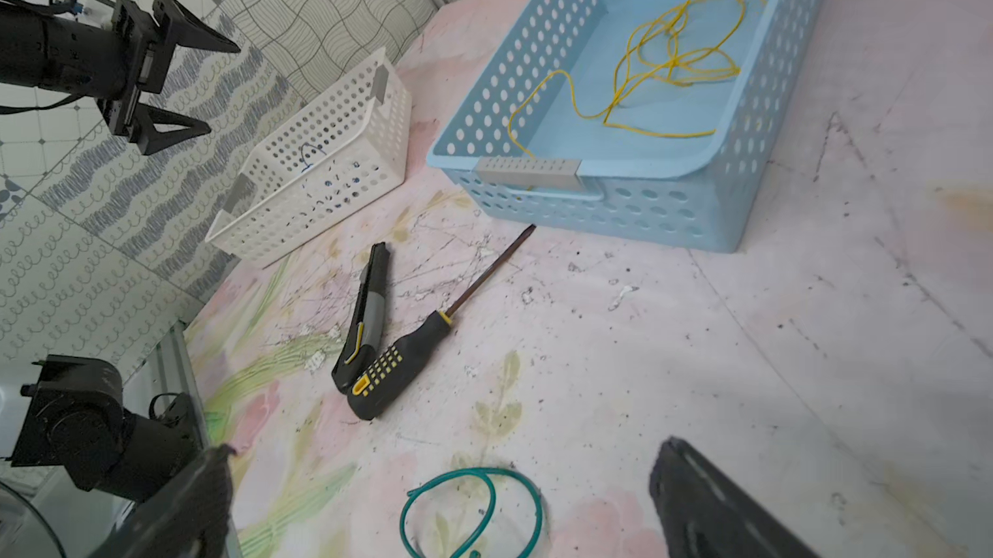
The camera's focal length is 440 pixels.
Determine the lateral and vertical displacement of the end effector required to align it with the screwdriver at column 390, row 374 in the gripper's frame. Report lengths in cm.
3.7 to the left, 15.0 down

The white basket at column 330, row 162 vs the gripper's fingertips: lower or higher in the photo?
higher

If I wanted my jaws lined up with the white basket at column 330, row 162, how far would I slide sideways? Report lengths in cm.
12.7 to the left

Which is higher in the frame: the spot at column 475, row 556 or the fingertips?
the fingertips

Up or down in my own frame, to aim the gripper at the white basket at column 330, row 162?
down

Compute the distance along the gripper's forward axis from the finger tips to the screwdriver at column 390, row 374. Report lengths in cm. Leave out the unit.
17.5

